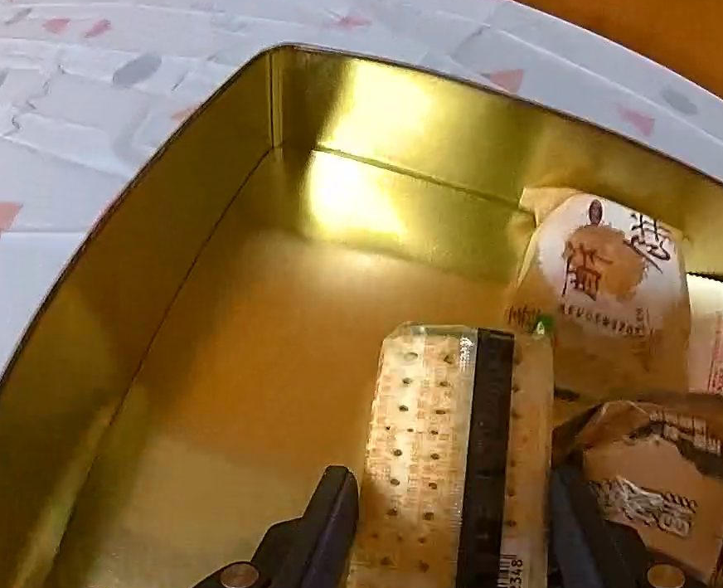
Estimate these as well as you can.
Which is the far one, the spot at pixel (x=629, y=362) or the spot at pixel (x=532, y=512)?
the spot at pixel (x=629, y=362)
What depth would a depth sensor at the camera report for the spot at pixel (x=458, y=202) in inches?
8.0 inches
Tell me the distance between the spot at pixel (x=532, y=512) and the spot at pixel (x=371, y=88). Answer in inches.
6.0 inches
